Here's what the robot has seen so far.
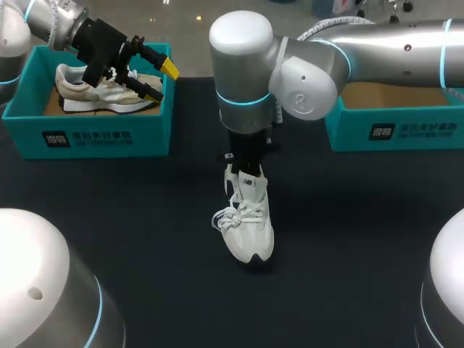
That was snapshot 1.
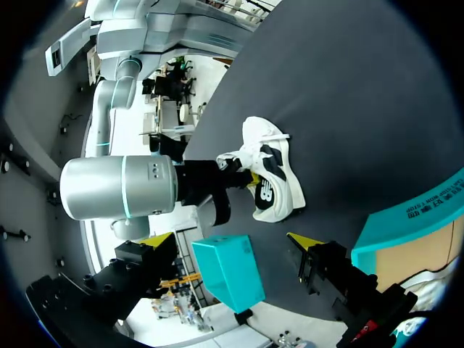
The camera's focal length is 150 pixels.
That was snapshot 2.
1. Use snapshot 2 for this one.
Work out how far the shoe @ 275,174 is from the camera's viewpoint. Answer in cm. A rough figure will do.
32cm
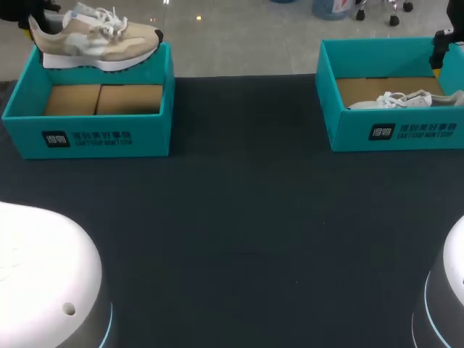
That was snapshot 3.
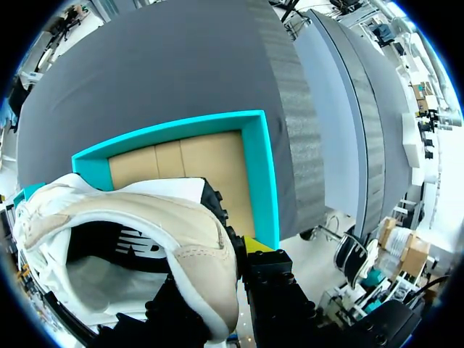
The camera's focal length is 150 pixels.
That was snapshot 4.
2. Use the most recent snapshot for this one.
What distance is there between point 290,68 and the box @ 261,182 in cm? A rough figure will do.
38cm
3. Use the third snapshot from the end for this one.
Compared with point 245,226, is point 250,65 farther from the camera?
no
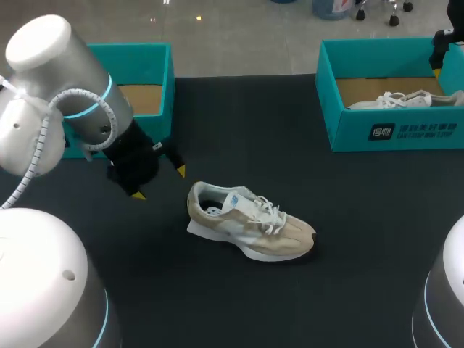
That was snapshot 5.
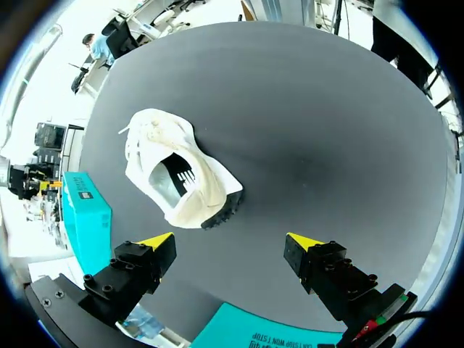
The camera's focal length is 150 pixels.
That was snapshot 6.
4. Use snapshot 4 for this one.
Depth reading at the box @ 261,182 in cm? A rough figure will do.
29cm
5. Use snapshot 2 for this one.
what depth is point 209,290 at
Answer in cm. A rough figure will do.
66cm
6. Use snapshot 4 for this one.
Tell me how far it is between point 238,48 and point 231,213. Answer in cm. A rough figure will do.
47cm
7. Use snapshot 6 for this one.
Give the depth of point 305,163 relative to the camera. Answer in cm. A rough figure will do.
21cm
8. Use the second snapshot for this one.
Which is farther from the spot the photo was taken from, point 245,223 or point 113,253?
point 113,253
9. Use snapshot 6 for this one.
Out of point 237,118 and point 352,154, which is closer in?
point 352,154
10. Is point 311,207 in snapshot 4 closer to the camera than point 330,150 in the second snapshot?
no
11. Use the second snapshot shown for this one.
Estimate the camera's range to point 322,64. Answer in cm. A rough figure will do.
23cm
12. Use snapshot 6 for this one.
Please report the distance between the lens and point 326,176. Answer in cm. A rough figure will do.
20cm
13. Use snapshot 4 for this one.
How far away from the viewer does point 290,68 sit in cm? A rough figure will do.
36cm
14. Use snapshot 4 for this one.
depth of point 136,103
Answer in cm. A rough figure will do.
31cm
